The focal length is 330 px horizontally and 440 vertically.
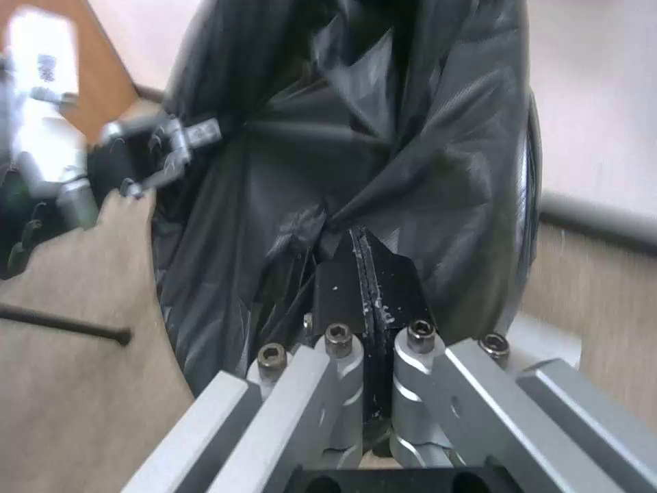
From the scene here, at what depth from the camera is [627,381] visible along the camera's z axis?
0.45 metres

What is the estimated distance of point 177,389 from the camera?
2.198 ft

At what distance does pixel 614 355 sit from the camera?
0.47 metres

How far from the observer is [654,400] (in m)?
0.43

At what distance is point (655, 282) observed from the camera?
0.49 m

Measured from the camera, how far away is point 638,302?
19.14 inches

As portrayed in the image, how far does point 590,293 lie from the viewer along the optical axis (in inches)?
20.28

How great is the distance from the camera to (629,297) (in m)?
0.49

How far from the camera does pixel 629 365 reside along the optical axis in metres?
0.46
